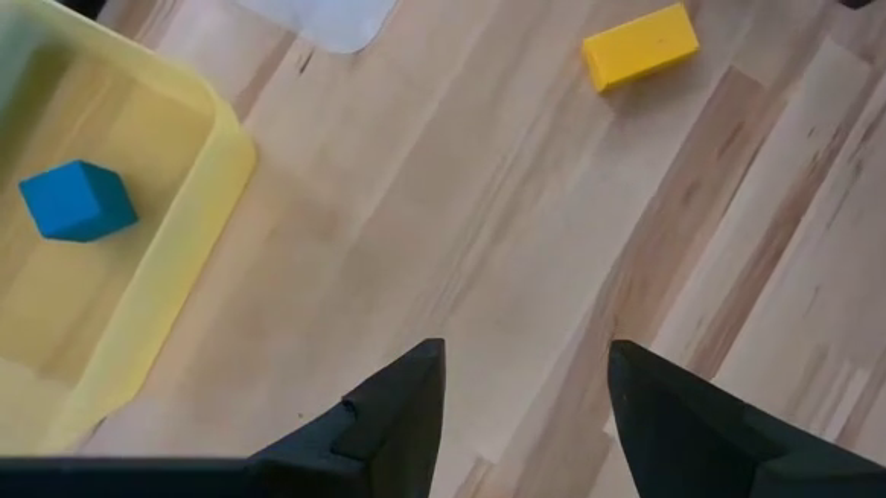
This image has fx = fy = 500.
Relative to the jaws, the side-to-side position of the blue cube at (76,197) is 20.9 cm to the left.
The move that takes the tool tip to the yellow bin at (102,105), in its own frame, is 22.1 cm to the left, 5.3 cm up and 18.4 cm forward.
To line up on the blue cube at (76,197), the camera view shows the gripper should go up.
In the pointing direction, the distance still to close between the jaws and the blue cube at (76,197) is 13.6 cm.
